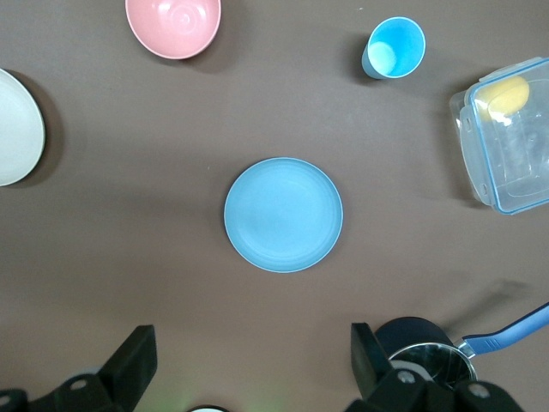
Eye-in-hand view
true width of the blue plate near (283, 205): 8 inches
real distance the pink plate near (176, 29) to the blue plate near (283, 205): 13 inches
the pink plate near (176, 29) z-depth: 20 inches
